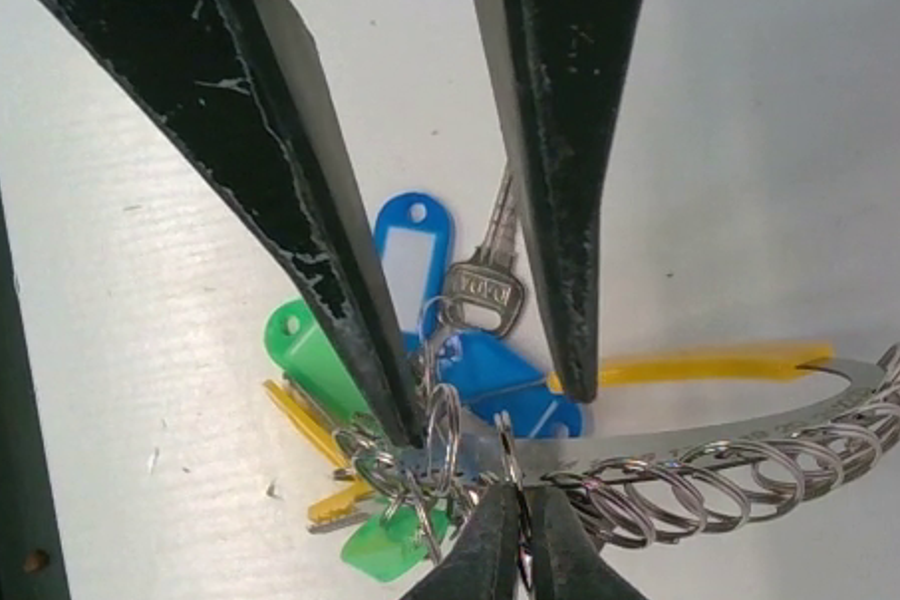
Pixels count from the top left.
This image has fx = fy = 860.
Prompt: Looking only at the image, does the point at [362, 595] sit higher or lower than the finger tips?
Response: Lower

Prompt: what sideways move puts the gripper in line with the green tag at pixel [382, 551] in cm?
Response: 4.4 cm to the left

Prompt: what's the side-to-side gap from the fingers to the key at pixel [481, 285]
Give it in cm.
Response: 1.3 cm to the left

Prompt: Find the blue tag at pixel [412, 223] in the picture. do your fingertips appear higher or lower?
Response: Lower

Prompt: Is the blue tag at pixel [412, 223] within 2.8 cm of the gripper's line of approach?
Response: No

